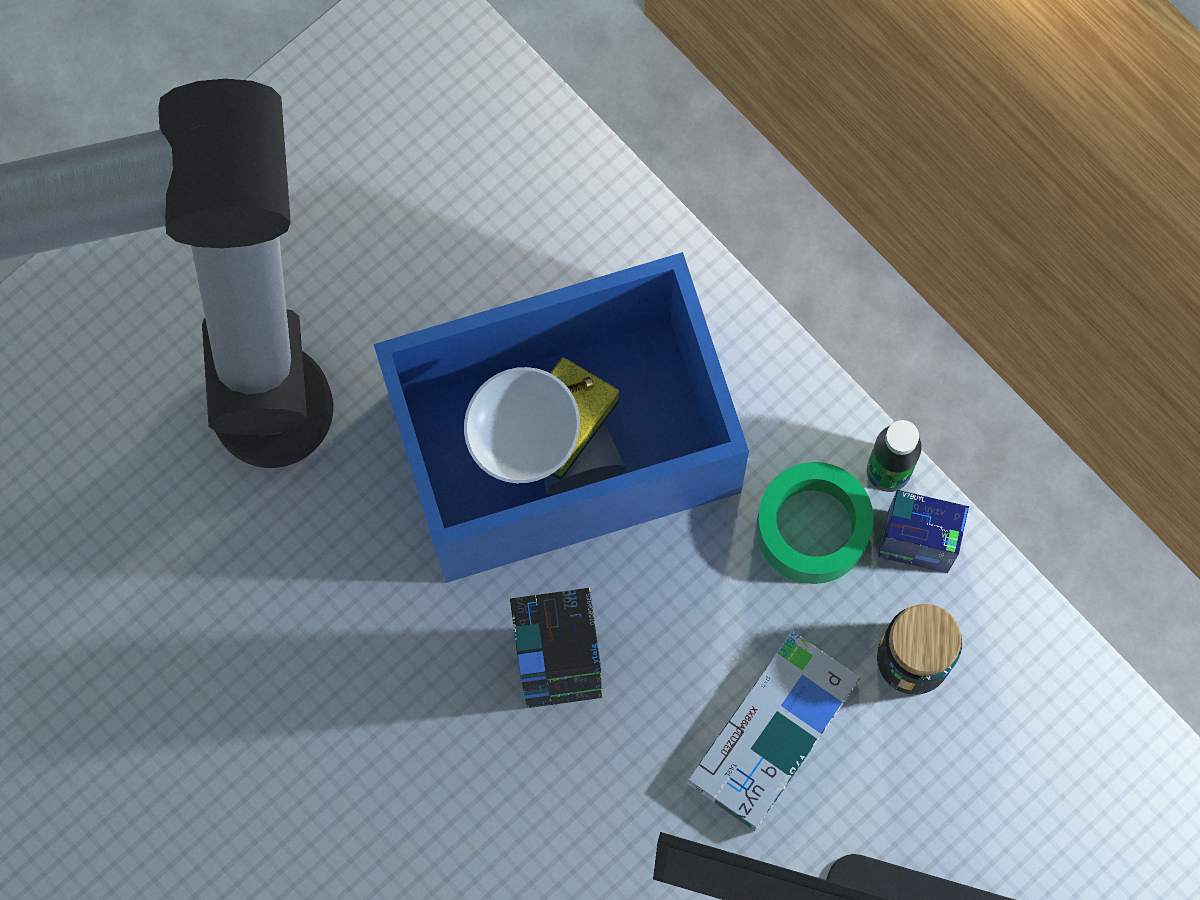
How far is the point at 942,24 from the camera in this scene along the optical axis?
277.9 cm

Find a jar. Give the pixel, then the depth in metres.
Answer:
[919,649], 2.498 metres

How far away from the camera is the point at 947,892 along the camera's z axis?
2.544m

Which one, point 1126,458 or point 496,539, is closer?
point 496,539

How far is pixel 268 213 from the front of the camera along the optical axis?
6.479 ft

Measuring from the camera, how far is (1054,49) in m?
2.599

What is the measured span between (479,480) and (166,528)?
1.011 feet

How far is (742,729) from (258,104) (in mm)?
865

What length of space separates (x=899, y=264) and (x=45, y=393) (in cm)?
122.6

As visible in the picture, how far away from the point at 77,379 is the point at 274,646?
33.5 centimetres

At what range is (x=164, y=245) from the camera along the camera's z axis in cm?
271.6

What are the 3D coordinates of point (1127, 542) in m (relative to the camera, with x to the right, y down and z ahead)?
(0.660, 0.116, 3.400)

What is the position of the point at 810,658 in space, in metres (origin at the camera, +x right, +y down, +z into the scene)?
(0.200, 0.198, 2.580)

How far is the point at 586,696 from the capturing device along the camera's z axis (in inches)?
101.55

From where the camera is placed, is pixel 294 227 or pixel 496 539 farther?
pixel 294 227

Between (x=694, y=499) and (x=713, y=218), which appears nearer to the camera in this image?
(x=694, y=499)

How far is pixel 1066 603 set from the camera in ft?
8.597

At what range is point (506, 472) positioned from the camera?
2.530 meters
